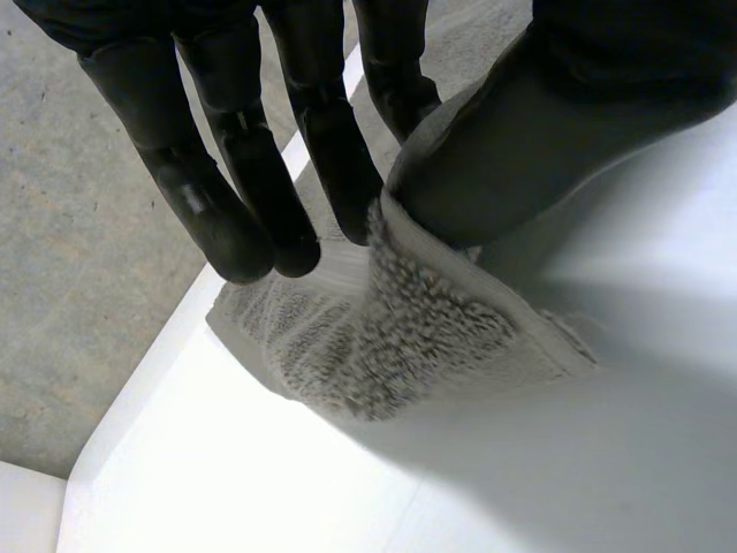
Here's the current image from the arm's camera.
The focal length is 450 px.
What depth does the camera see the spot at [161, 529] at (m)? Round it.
0.28 meters.
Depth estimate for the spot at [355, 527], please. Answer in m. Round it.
0.16 meters.
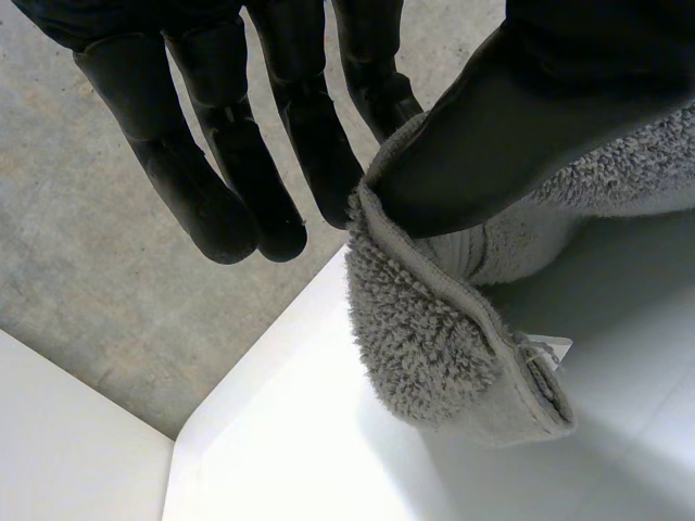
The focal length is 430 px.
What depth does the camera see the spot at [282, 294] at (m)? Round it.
0.68 meters.
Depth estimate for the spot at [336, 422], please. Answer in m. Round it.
0.34 meters.
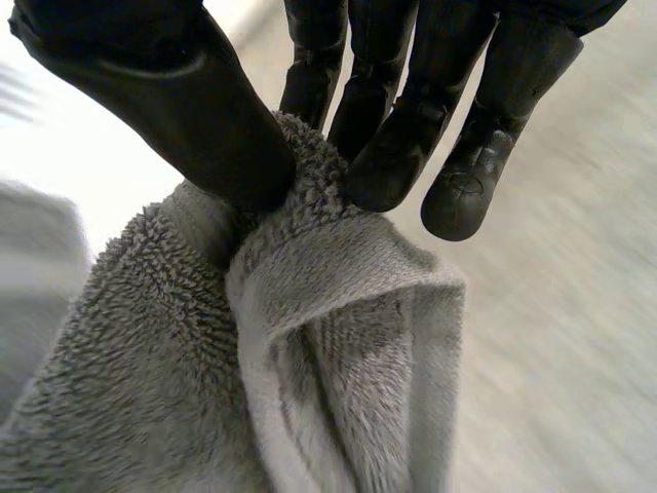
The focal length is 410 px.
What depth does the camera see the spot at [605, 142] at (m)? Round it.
0.52 meters.
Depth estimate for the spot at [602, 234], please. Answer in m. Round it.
0.51 meters.
